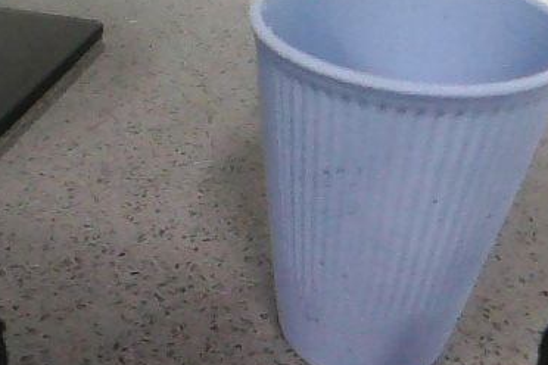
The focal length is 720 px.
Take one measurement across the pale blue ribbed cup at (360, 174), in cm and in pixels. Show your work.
Real span ≈ 6.7 cm
Edges: (267, 183), (531, 160)
Span in the image = √((531 - 267)² + (183 - 160)²) = 265 px
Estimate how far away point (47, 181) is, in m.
0.299
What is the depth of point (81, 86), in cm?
37.3
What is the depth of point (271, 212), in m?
0.204
